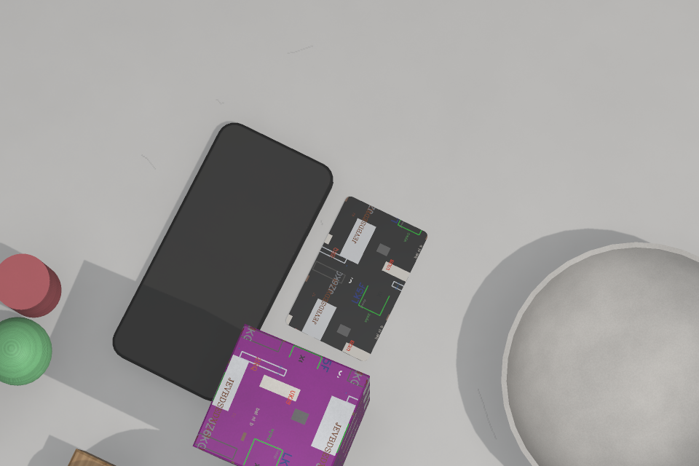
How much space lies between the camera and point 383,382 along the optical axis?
111.6cm

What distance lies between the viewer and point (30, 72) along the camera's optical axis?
1.147 m

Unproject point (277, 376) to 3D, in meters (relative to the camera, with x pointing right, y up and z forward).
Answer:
(-0.035, -0.070, 0.928)

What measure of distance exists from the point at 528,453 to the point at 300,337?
0.156 metres

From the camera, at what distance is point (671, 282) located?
1.101m

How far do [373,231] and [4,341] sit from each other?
225mm

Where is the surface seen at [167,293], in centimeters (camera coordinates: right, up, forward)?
(-10.7, -3.5, 111.7)

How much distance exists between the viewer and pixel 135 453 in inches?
43.75

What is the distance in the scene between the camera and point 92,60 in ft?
3.766

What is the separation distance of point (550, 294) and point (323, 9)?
0.736ft

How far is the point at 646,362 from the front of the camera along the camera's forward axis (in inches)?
43.78

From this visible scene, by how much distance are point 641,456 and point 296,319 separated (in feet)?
0.712

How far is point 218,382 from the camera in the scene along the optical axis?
110.9 cm

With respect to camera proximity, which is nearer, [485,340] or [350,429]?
[350,429]

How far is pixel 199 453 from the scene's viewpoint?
1111 millimetres

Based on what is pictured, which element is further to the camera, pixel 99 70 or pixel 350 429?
pixel 99 70

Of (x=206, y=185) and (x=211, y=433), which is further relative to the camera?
(x=206, y=185)
